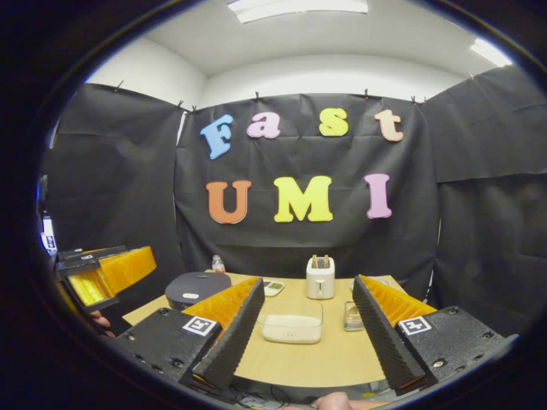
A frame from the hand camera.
How far away does the surface at (x=384, y=122) sit from the point where this was shot? A rough figure will do. Spell it out. Answer: Forty-two inches.
How far do you reckon the surface at (x=184, y=180) is from the surface at (x=404, y=136)? A rough figure will do. Spell it out. Answer: Sixty-three inches.
Tell me the distance from the viewpoint to the surface at (x=404, y=136). A rough figure will do. Spell it out. Answer: Forty inches.
